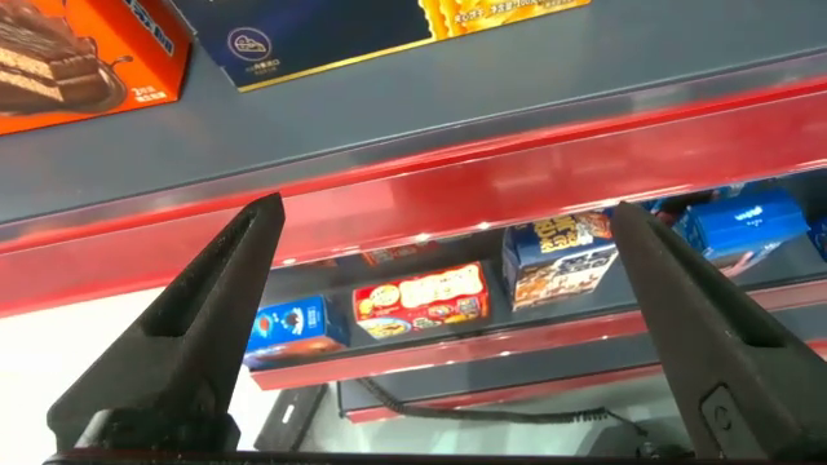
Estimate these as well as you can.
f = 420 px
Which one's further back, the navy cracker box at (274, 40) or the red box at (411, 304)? It would be the red box.
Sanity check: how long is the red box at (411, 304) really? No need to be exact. Looks like 144 mm.
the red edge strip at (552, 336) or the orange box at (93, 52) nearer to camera It looks like the orange box is nearer.
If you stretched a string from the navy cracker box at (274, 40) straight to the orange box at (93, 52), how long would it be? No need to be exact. They're about 71 mm apart.
